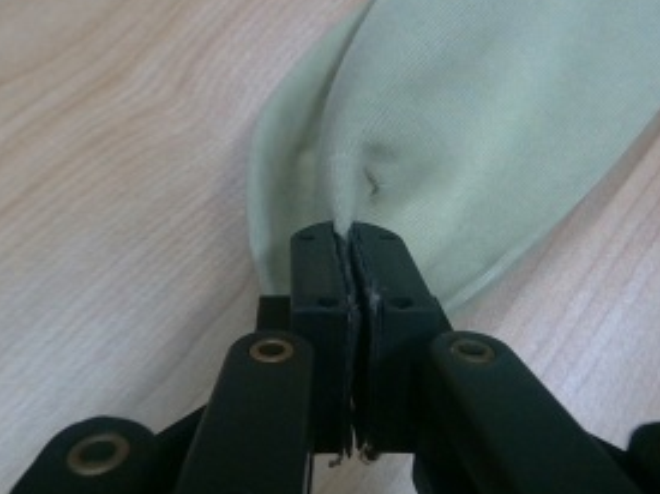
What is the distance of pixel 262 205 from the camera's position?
0.117 meters

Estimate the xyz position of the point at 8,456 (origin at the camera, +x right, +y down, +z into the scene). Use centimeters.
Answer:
(-7.3, 4.8, 11.2)

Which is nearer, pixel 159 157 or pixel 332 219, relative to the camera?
pixel 332 219

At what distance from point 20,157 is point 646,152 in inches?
6.60

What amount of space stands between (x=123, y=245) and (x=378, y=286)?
0.245 feet

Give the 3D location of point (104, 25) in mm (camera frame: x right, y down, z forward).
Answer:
(-66, -65, 148)

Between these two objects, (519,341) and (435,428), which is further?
(519,341)

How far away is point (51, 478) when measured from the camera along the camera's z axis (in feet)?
0.172

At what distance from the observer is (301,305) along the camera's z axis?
0.079 m

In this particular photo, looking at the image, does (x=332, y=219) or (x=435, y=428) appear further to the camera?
(x=332, y=219)

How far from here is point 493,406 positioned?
64 mm

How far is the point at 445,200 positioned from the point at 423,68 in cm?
3.5

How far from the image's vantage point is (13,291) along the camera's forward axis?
0.403 ft

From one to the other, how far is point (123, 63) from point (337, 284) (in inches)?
4.04

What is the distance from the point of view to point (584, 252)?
0.136 m

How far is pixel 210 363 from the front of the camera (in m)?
0.121

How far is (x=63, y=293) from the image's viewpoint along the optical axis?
124 mm

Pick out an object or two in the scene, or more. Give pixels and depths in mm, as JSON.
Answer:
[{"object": "green fabric", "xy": [490, 109], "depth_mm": 126}, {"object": "table", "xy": [1, 205], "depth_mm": 130}]
